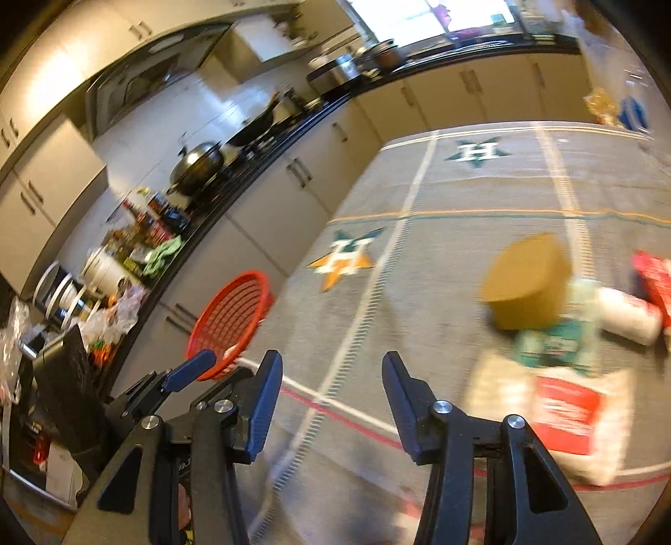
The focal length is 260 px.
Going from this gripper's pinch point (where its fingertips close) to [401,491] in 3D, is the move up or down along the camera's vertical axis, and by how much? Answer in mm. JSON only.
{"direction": "down", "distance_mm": 102}

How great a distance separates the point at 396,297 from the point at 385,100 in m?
1.511

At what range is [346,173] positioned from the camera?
4.242 ft

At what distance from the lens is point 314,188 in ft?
3.758

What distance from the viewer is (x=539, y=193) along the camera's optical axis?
206 mm

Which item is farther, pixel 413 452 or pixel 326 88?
pixel 326 88

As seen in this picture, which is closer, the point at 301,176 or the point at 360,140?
the point at 301,176

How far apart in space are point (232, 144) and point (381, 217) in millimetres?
1226

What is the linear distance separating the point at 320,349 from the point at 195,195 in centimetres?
112.1

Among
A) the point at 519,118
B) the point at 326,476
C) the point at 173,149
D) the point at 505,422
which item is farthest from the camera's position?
the point at 173,149

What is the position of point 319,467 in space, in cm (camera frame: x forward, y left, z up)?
(17.2, 0.9, -14.4)

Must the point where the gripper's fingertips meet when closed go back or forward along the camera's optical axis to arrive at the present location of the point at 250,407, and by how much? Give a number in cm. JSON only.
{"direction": "back", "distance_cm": 5.3}

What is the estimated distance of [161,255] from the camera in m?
0.779

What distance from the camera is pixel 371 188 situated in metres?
0.398

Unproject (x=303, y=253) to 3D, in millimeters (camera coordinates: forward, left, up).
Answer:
(1139, 122, 162)

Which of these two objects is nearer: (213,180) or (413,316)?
(413,316)

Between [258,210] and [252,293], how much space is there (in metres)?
0.592

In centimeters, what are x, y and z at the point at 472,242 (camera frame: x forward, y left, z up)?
(22.8, -14.2, 4.8)

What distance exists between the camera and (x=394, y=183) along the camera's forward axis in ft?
1.217

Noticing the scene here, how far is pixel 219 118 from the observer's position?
48.35 inches

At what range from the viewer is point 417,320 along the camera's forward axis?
8.39 inches

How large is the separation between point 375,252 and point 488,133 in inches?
12.71

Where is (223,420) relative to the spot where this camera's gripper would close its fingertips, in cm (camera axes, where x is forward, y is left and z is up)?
(-6.2, 3.4, -0.4)

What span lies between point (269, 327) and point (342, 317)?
0.103 m

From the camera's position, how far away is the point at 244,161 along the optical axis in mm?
1134

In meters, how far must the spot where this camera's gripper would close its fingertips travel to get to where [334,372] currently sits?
0.104

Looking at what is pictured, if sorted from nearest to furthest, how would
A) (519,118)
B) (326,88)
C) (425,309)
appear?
(425,309) → (519,118) → (326,88)
